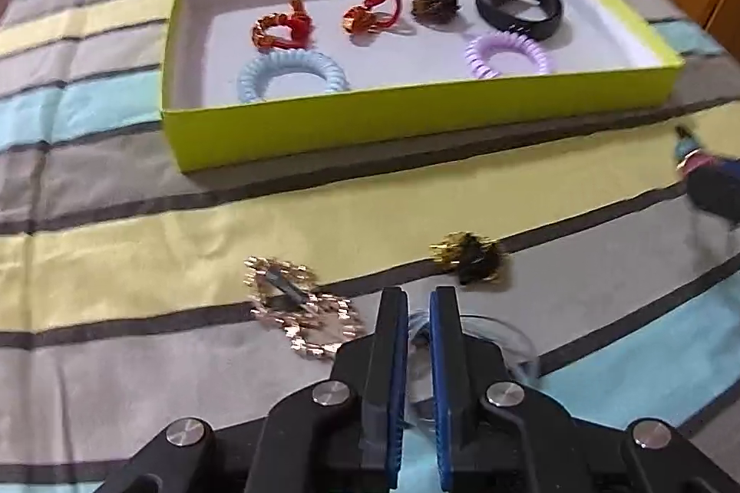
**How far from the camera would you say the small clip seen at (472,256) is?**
The camera is separated from the small clip seen at (472,256) by 0.171 metres.

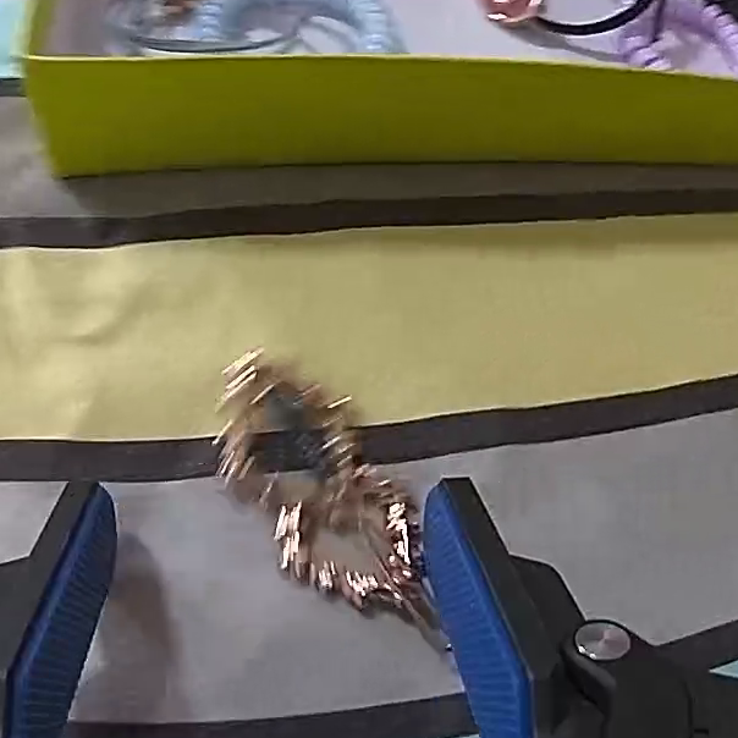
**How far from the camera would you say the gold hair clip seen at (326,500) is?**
The camera is separated from the gold hair clip seen at (326,500) by 0.129 metres.

